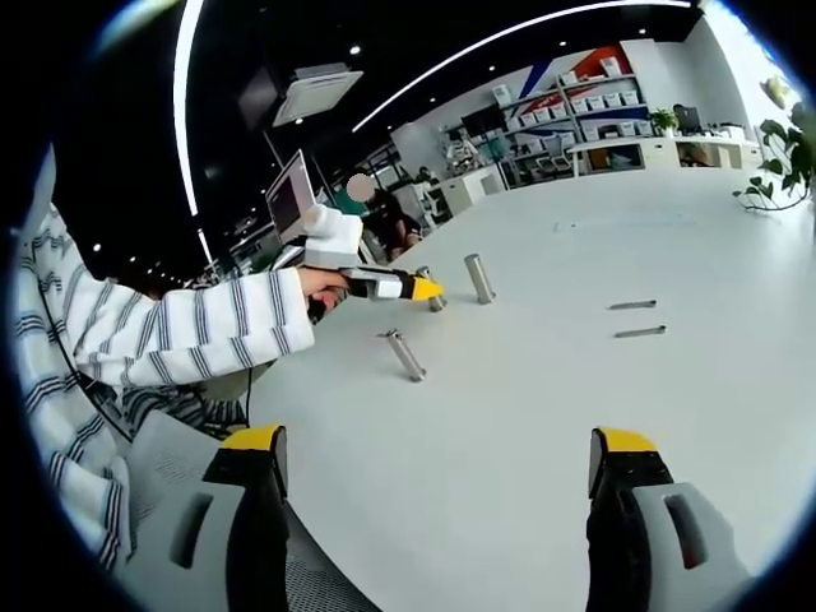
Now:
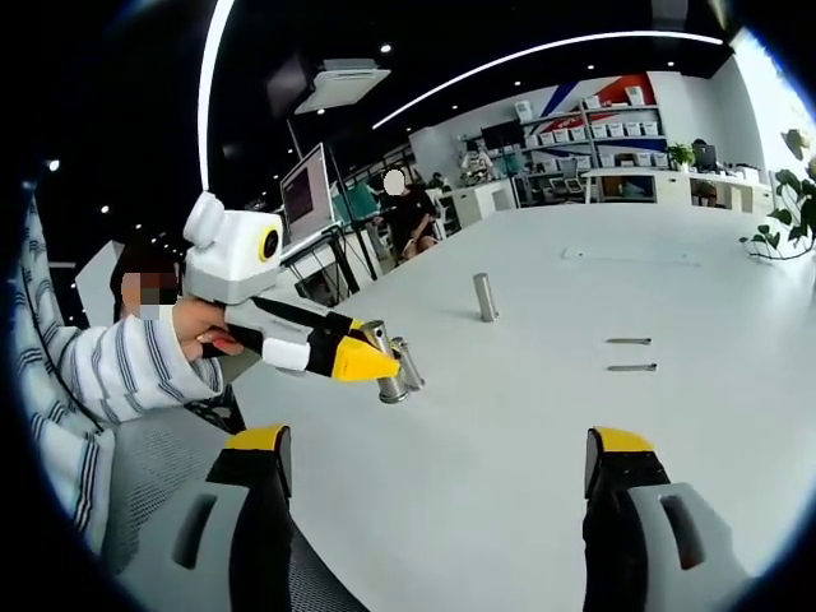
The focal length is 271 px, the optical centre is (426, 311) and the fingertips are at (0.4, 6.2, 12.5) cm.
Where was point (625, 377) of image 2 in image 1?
[632, 344]
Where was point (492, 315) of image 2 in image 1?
[489, 296]
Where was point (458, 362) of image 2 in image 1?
[457, 348]
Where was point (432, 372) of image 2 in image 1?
[432, 363]
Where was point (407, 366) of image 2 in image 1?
[405, 357]
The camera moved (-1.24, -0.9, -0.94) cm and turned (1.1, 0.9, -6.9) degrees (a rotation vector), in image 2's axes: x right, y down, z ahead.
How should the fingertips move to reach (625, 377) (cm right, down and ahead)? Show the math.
Match in image 1: (632, 344)
Lens distortion: too large to triangulate
Depth by eye ≈ 19.4 cm
Right of the camera ≈ 18.4 cm
Down from the camera ≈ 6.0 cm
Offset = (right, down, depth) - fingertips = (18.4, 6.0, 19.4) - (0.4, 6.2, 12.5) = (18.0, -0.2, 6.9) cm
Between the fingers? no
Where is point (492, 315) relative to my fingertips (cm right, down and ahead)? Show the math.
Match in image 1: (489, 296)
Lens distortion: small
Corrected for the turn = (489, 296) rotated by (-1.1, -0.9, 6.9) degrees = (486, 309)
Parallax in x = 486 - 492 = -6 px, too small to triangulate
Depth by eye ≈ 35.5 cm
Right of the camera ≈ 8.9 cm
Down from the camera ≈ 0.5 cm
Offset = (right, down, depth) - fingertips = (8.9, 0.5, 35.5) - (0.4, 6.2, 12.5) = (8.5, -5.7, 23.0) cm
Between the fingers? no
